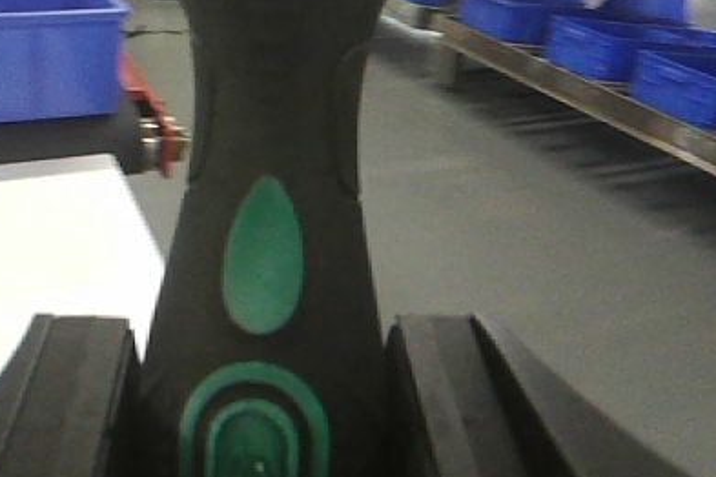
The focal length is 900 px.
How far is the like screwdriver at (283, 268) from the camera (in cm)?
10.1
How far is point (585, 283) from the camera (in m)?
2.461
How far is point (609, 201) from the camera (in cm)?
295.4
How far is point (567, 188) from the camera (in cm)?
303.5
